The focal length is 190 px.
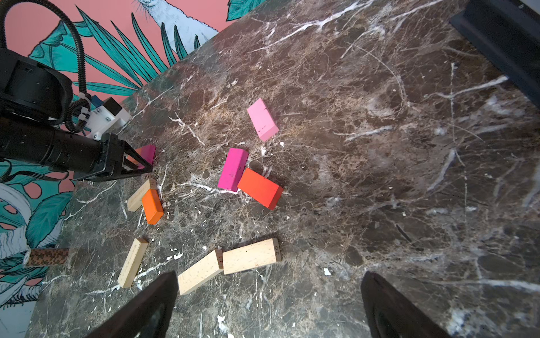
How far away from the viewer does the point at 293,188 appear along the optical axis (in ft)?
0.789

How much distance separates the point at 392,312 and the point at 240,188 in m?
0.211

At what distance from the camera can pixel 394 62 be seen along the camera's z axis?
224mm

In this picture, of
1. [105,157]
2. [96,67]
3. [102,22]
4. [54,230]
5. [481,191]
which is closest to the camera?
[481,191]

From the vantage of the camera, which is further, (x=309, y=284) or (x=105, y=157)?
(x=105, y=157)

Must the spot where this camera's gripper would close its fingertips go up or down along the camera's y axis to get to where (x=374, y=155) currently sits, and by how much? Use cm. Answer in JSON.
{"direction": "up", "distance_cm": 6.9}

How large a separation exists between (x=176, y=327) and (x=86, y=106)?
369mm

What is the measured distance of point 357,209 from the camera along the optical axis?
0.651 feet

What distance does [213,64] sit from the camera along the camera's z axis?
42.0 cm

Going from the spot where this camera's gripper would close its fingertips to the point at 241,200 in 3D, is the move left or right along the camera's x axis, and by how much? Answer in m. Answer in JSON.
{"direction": "left", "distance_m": 0.038}

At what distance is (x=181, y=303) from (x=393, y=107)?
0.366 metres

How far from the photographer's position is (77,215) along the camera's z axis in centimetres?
54.2

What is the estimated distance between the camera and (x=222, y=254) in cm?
24.6

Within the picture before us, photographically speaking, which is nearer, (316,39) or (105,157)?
(316,39)

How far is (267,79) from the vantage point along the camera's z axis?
322mm

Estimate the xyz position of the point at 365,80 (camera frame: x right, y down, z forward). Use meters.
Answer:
(0.122, -0.108, 0.235)

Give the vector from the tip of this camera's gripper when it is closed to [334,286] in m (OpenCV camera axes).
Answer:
(0.066, 0.054, 0.093)

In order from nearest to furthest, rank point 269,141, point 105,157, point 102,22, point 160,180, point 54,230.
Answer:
point 269,141 → point 105,157 → point 160,180 → point 102,22 → point 54,230

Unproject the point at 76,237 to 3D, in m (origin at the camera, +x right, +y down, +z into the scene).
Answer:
(-0.510, 0.158, 0.504)

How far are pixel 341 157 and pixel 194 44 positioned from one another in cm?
50.9

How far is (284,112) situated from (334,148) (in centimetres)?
9.5

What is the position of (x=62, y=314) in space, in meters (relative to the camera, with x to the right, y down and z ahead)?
(-0.466, 0.296, 0.427)

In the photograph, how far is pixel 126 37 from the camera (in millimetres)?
490

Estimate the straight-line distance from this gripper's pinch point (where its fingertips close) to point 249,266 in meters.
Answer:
0.140

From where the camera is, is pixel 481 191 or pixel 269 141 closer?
pixel 481 191

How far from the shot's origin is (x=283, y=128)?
0.905 ft

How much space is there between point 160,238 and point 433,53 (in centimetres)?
45.6
